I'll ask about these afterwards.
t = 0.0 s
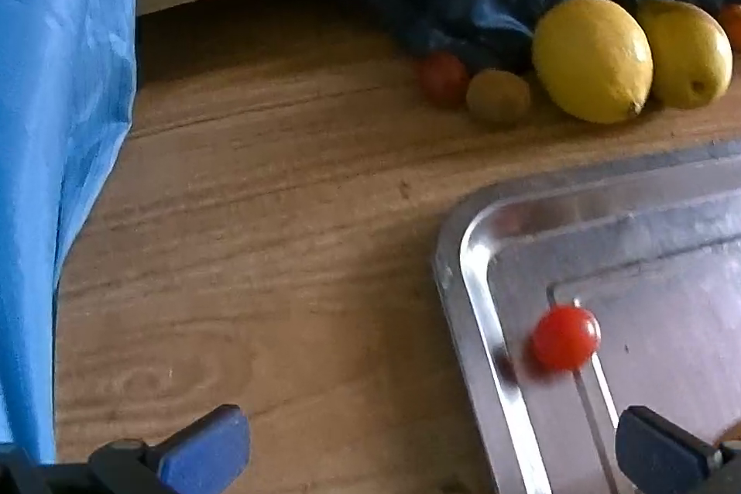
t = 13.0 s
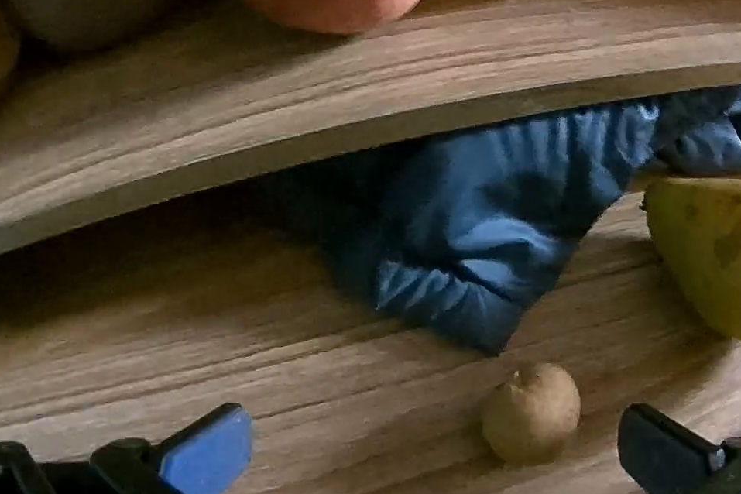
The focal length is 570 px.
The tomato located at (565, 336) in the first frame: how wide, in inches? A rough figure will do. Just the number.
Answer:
1
